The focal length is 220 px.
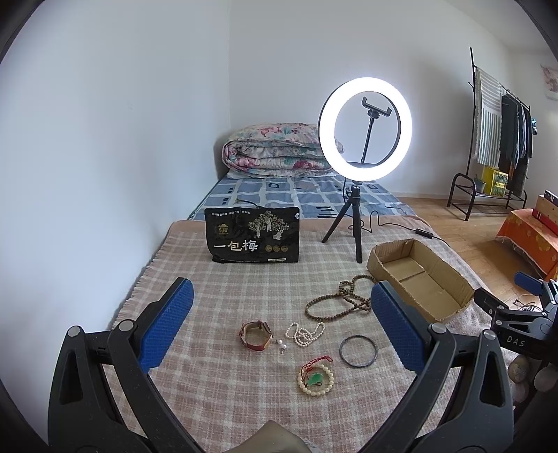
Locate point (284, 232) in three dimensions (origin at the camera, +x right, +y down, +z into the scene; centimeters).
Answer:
(1.2, 3.1, 52.9)

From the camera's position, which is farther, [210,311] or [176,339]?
[210,311]

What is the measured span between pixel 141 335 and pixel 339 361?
1.133 ft

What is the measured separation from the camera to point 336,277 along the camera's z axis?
49.4 cm

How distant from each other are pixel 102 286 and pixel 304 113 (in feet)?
5.638

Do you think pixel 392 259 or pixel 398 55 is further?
pixel 398 55

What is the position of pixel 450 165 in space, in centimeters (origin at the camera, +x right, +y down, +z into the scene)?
(186.7, -59.1, 173.9)

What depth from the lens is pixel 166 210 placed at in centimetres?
67.2

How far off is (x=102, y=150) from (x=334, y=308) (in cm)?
61.3

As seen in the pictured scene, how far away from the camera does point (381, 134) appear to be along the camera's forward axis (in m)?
1.670

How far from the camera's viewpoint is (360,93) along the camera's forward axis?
1.326ft

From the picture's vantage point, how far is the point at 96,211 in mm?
334

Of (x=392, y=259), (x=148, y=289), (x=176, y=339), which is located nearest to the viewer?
(x=176, y=339)

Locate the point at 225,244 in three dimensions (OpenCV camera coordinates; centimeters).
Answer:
(-13.7, 6.5, 53.7)

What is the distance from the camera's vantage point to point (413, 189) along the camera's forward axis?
6.237 ft

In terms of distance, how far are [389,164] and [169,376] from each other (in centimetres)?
66.8

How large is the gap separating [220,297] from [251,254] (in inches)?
5.72

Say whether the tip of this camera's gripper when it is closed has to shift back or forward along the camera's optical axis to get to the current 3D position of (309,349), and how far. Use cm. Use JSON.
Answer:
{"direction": "forward", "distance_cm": 19.6}

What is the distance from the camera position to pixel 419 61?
1290mm

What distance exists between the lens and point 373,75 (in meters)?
1.417

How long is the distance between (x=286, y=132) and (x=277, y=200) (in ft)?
1.619

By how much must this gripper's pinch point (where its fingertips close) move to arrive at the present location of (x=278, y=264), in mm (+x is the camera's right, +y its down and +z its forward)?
(-2, 82, 417)

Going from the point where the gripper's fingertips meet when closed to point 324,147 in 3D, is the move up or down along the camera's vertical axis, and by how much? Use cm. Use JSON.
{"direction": "up", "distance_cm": 19.1}

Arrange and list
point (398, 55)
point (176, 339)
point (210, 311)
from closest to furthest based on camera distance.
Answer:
1. point (176, 339)
2. point (210, 311)
3. point (398, 55)

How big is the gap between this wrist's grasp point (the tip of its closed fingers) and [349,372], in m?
0.288

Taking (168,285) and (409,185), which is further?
(409,185)

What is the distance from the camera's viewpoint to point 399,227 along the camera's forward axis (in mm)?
704
